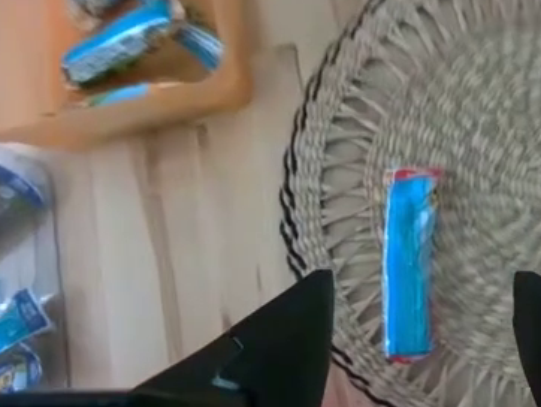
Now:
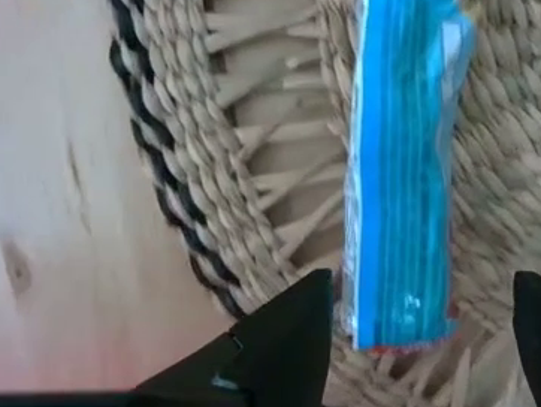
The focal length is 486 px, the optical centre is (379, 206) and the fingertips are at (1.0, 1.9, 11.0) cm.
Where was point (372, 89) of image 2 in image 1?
[391, 237]
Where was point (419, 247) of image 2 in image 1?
[413, 305]
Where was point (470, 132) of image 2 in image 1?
[439, 256]
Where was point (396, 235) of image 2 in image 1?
[403, 300]
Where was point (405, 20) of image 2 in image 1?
[404, 211]
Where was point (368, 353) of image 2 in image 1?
[394, 365]
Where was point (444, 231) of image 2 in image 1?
[425, 298]
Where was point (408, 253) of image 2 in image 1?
[408, 309]
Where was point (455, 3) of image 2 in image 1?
[424, 203]
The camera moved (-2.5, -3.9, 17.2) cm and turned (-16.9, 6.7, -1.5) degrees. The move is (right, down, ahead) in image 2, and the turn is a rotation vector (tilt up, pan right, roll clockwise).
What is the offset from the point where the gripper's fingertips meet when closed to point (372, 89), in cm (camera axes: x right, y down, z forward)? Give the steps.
In image 1: (391, 237)
Lens distortion: small
With the camera's turn undone = (391, 237) rotated by (16.9, -6.7, 1.5) degrees = (334, 91)
Disparity in x = 334 − 372 = -38 px
Pixels from centre = 334 − 379 = -45 px
Depth = (focal length × move right − pixels from centre × move ahead) / disparity = (486 × (-2.5) − (-45) × 17.2) / (-38) = (-1215 − (-774)) / (-38) = -441 / (-38) = 11.6 cm
Right of the camera = (x − centre x) × depth / focal length = (372 − 379) × 11.6 / 486 = -0.2 cm
Down from the camera = (y − centre y) × depth / focal length = (89 − 206) × 11.6 / 486 = -2.8 cm
From the fingertips = (right, down, depth) − fingertips = (-0.2, -2.8, 11.6) − (1.0, 1.9, 11.0) = (-1.2, -4.7, 0.6) cm
Between the fingers? no
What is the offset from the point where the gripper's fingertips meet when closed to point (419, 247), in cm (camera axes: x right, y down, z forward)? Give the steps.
In image 1: (413, 305)
Lens distortion: small
With the camera's turn undone = (413, 305) rotated by (16.9, -6.7, 1.5) degrees = (355, 160)
Disparity in y = 160 − 247 = -87 px
Pixels from centre = 160 − 206 = -46 px
Depth = (focal length × move down − pixels from centre × move ahead) / disparity = (486 × (-3.9) − (-46) × 17.2) / (-87) = (-1895.4 − (-791.2)) / (-87) = -1104.2 / (-87) = 12.7 cm
Right of the camera = (x − centre x) × depth / focal length = (419 − 379) × 12.7 / 486 = 1.0 cm
Down from the camera = (y − centre y) × depth / focal length = (247 − 206) × 12.7 / 486 = 1.1 cm
From the fingertips = (right, down, depth) − fingertips = (1.0, 1.1, 12.7) − (1.0, 1.9, 11.0) = (0.0, -0.8, 1.7) cm
Between the fingers? no
